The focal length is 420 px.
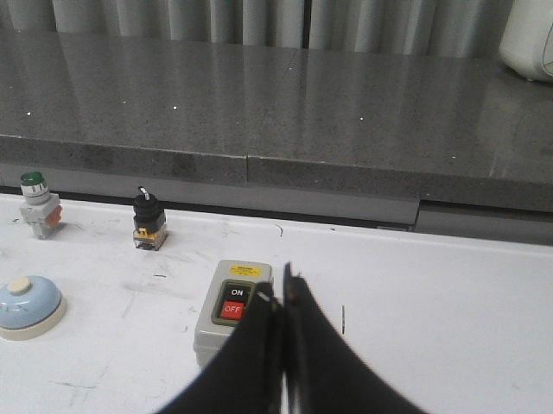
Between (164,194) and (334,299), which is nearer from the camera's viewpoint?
(334,299)

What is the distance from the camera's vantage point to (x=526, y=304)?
458 mm

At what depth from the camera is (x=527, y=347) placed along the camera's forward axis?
1.342 feet

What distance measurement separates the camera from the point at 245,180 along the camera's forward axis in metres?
0.55

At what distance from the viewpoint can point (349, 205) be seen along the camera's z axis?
0.56 meters

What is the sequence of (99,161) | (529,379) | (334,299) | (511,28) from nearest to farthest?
(529,379) → (334,299) → (99,161) → (511,28)

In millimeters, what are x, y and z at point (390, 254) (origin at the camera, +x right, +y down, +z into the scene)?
(143, 70, 524)

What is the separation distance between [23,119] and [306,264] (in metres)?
0.45

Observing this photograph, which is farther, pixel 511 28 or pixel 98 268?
pixel 511 28

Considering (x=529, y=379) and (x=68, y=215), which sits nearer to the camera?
(x=529, y=379)

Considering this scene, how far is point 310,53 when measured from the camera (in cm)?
100.0

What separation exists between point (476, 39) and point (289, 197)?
74.6 cm

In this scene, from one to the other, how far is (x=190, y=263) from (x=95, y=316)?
11.5cm

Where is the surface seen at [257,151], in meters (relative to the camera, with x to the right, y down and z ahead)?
(-0.022, -0.059, 0.545)

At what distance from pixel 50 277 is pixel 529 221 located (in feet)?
1.88

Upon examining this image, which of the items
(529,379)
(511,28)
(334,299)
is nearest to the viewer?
(529,379)

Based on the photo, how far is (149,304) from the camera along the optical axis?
1.451 feet

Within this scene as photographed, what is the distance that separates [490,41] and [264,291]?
1131 mm

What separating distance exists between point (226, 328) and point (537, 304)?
13.28 inches

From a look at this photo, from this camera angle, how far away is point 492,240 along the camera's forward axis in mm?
558

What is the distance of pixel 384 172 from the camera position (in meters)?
0.51

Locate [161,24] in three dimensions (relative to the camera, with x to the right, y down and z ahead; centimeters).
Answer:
(-29.6, -45.3, 112.5)

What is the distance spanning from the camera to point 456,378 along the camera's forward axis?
0.38 meters
